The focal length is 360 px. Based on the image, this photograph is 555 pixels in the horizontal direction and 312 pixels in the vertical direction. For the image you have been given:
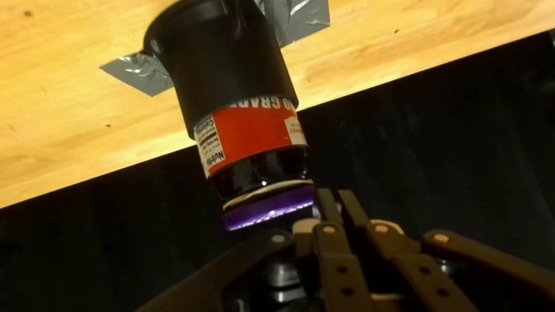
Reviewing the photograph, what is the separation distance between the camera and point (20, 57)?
20.8 centimetres

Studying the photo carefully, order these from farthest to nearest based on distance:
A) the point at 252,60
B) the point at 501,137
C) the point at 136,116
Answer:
1. the point at 501,137
2. the point at 136,116
3. the point at 252,60

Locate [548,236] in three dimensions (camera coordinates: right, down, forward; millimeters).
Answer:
(588, 174, 791)

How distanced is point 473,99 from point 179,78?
2.867 ft

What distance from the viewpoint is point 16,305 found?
2.714 ft

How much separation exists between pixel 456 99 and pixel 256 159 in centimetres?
85.1

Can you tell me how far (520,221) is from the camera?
2.637 ft

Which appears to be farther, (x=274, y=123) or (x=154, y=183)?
(x=154, y=183)

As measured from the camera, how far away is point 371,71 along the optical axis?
443 millimetres

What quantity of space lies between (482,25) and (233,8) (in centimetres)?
32.6

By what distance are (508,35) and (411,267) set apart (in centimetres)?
49.2

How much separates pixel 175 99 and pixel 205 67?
12.7cm

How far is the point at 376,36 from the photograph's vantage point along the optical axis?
13.75 inches

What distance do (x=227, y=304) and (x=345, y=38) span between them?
287mm

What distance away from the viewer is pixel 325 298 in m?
0.085

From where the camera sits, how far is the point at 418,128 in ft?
2.934

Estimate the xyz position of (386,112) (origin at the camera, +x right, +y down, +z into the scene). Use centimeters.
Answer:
(27.4, -11.0, 91.5)

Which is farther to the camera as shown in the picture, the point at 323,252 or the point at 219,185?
the point at 219,185

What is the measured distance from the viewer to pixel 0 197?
1.476 ft

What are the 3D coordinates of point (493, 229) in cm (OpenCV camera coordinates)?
(47.9, 16.5, 80.9)

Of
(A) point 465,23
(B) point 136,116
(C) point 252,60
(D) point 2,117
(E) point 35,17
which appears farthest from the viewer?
(A) point 465,23

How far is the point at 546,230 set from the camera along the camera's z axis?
79.4 centimetres

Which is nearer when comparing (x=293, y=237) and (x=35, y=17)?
(x=293, y=237)
